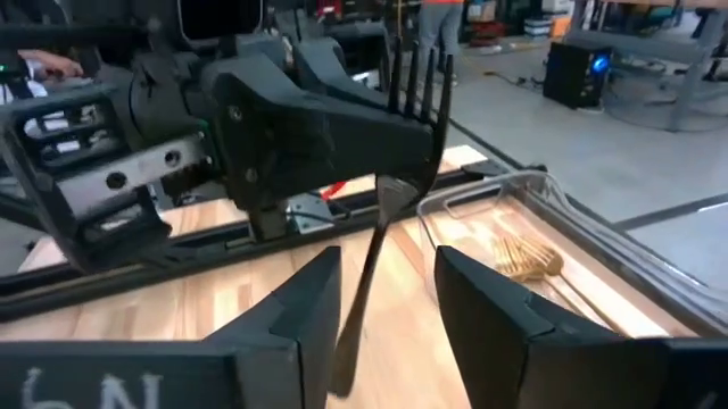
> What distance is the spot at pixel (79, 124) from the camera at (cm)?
11.7
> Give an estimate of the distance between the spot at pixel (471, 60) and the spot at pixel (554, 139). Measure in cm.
228.6
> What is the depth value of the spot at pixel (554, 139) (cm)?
263.3
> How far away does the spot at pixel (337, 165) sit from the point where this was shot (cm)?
13.6
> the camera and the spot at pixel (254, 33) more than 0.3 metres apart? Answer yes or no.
No
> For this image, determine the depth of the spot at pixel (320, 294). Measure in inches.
2.9
